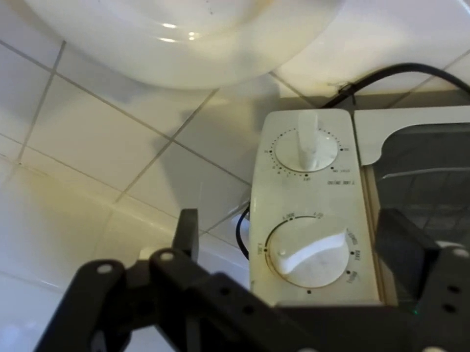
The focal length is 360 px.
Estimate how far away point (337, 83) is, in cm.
26.9
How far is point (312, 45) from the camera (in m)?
0.25
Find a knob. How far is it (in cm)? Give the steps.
Position in the image: (307, 245)
Opposite edges: (268, 255), (348, 249)
Apparent size = √((348 − 268)² + (255 − 249)²) = 80 px
Actual size ≈ 4.1 cm
Distance = focal length × actual size ÷ apparent size = 360 × 4.1 ÷ 80 = 18.4 cm
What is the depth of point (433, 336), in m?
0.07
